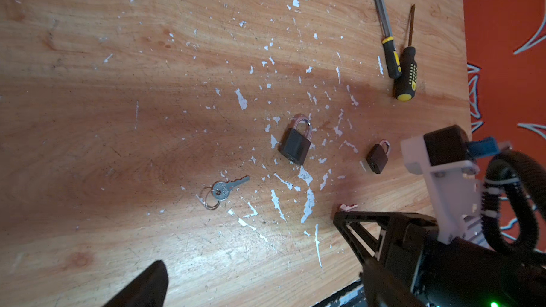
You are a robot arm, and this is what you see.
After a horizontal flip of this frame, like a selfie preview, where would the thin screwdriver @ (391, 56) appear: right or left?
Left.

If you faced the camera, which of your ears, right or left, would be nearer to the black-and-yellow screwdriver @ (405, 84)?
Left.

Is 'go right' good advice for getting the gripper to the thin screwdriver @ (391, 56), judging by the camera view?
Yes.

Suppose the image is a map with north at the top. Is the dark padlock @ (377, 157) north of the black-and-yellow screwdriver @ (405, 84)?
No.

